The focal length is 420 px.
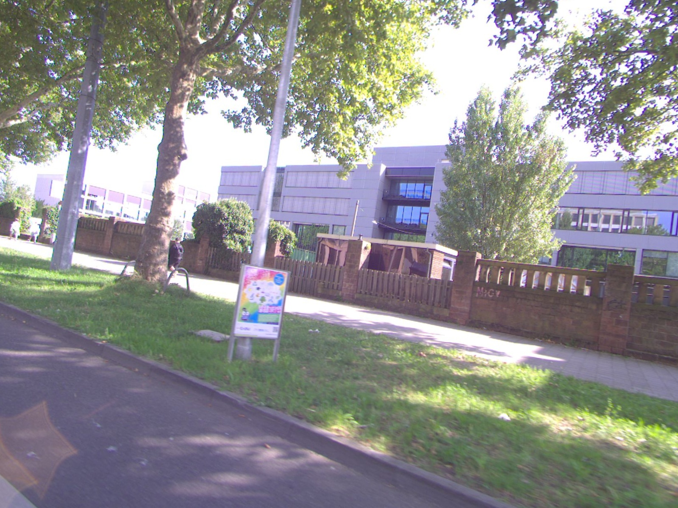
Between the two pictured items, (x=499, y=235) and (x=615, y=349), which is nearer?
(x=615, y=349)

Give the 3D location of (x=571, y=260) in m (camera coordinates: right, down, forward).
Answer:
(24.39, 0.65, 43.01)

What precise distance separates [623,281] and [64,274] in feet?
55.0

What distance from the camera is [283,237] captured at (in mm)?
20000

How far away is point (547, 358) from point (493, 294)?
187 inches

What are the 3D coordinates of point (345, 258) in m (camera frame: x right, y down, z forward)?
(0.34, 0.19, 19.15)

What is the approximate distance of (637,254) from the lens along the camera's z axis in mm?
39832

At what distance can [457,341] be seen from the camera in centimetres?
1041

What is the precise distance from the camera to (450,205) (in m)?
25.3

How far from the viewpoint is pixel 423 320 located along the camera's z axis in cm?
1452

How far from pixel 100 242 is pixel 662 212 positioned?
48.6m

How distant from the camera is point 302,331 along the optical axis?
8.64m

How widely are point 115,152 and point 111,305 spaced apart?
2199cm

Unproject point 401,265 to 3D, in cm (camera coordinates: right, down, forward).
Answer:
(268, 46, 1755)

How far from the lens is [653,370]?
9856mm

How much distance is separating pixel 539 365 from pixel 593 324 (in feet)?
17.8

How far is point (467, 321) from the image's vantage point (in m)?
14.5

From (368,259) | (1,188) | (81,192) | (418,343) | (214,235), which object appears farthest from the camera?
(1,188)

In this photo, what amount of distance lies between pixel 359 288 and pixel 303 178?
49.1m

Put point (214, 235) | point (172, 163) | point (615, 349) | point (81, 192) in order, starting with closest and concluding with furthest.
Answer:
point (172, 163) < point (615, 349) < point (81, 192) < point (214, 235)

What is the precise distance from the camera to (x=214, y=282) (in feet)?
61.1

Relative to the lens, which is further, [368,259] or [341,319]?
[368,259]

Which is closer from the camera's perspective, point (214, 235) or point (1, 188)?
point (214, 235)
